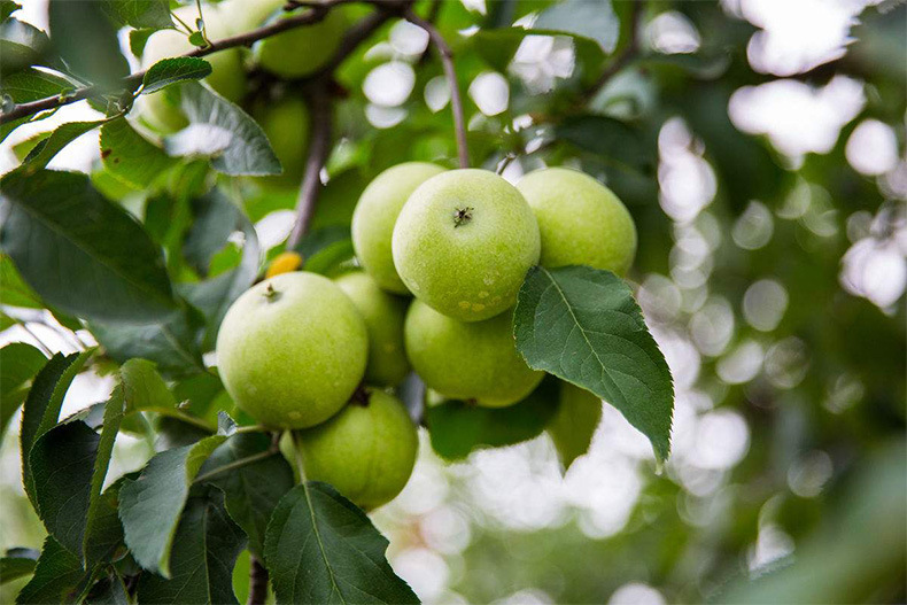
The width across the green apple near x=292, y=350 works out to 0.062 meters.
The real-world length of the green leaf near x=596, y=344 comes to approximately 0.086 meters.
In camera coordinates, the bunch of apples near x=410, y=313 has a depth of 0.533 meters.
